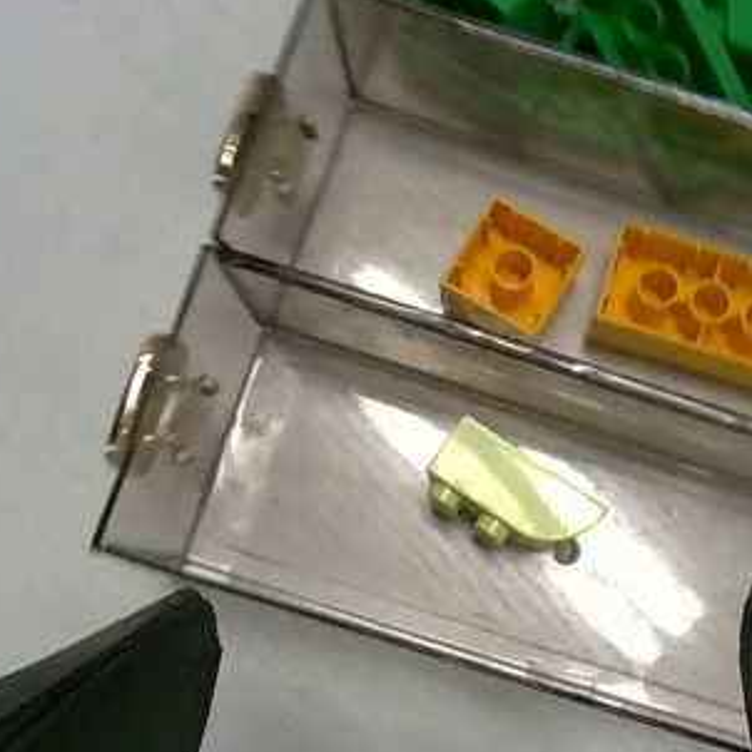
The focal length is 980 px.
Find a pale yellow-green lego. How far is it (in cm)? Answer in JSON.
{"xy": [481, 479], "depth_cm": 26.5}
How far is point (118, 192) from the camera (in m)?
0.303
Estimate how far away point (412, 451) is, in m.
0.299
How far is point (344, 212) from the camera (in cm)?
30.7
